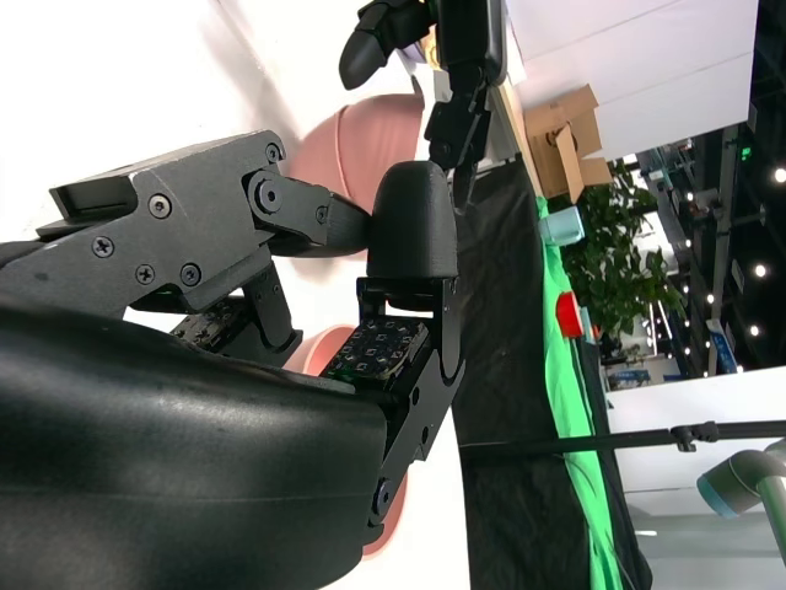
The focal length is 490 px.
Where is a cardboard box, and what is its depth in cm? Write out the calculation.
Pixel: (563, 134)
Opposite edges: (556, 98), (581, 191)
Size in the image = √((581 − 556)² + (191 − 98)²) = 96 px
Real size ≈ 43.3 cm
Depth = focal length × real size / size in the image = 490 × 43.3 / 96 = 221.0 cm
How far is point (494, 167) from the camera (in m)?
1.219
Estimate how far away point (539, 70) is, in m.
2.149
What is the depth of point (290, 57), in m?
0.426
